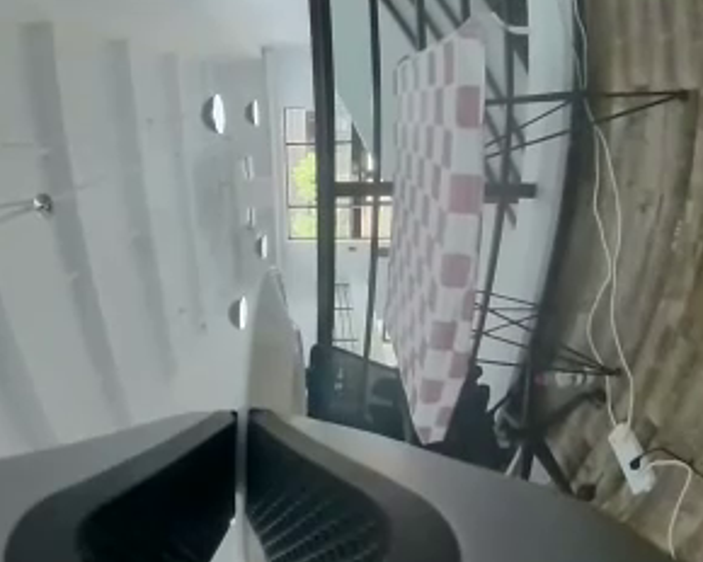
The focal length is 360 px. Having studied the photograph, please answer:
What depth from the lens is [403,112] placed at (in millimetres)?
1224

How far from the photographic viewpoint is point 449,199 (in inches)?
34.36

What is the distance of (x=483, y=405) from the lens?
1.440 meters

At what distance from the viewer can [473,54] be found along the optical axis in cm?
71.6

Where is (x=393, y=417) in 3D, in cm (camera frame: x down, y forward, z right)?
(66.4, 181.0, 22.1)

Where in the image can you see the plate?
[241, 466]

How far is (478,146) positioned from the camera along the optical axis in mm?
801

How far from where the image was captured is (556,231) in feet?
5.187

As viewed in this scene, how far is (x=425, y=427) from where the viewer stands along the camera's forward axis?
45.82 inches

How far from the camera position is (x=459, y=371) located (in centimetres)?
107.1

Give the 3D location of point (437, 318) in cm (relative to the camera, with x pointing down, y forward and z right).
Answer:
(9.9, 99.8, 22.7)
